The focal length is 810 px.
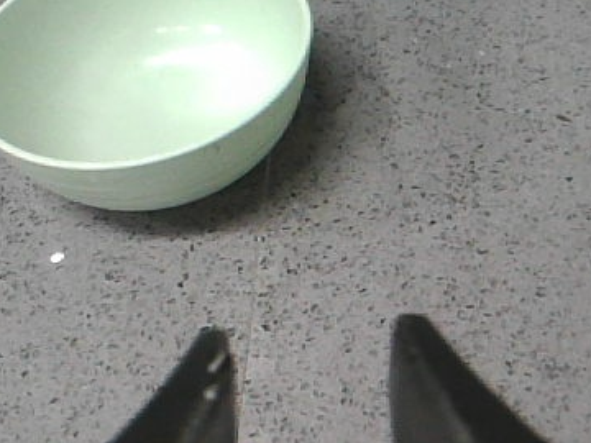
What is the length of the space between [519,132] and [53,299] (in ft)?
0.642

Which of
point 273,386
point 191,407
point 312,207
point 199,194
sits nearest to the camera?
point 191,407

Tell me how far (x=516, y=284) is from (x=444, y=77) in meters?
0.111

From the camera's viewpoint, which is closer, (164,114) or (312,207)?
(312,207)

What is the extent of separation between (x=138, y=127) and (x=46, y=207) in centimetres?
5.1

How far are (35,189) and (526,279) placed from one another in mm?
202

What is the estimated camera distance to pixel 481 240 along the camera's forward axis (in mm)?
300

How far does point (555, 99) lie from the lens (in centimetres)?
34.0

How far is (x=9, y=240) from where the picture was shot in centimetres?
32.7

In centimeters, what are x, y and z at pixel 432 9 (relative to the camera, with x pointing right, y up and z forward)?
(6.7, 10.4, 38.7)

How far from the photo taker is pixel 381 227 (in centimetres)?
30.9

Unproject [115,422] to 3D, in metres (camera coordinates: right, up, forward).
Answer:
(-0.059, -0.066, 0.273)

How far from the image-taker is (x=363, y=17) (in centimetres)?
38.9

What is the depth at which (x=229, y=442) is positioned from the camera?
0.330 feet

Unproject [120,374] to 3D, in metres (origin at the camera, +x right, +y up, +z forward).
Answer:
(-0.060, -0.052, 0.283)

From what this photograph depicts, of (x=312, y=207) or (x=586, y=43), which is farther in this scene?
(x=586, y=43)

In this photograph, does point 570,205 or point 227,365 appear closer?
point 227,365

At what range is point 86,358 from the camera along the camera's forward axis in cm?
28.9

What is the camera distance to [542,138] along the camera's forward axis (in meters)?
0.328

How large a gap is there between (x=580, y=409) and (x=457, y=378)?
0.182 metres

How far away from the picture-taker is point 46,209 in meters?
0.335

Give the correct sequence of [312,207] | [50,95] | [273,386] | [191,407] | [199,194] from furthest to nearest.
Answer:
[50,95] → [312,207] → [199,194] → [273,386] → [191,407]
